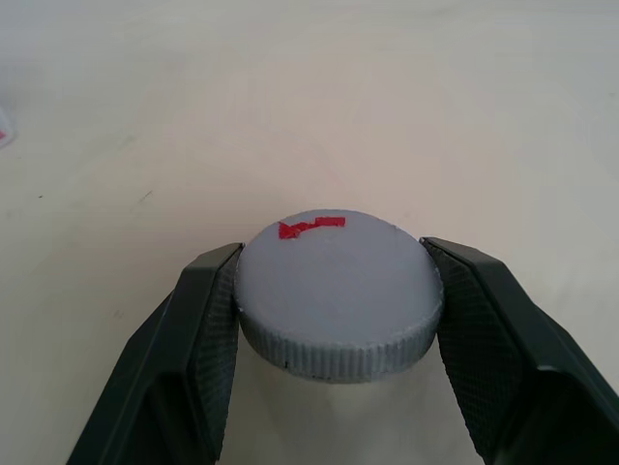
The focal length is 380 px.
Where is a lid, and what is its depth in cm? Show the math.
Pixel: (339, 290)
Edge pixels: (235, 296), (443, 296)
Size in pixels = 443 - 235 = 208 px
Real size ≈ 4.4 cm
Distance = focal length * real size / size in pixels = 380 * 4.4 / 208 = 8.0 cm
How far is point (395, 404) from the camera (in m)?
0.084
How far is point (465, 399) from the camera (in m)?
0.074
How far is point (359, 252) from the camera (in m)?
0.087
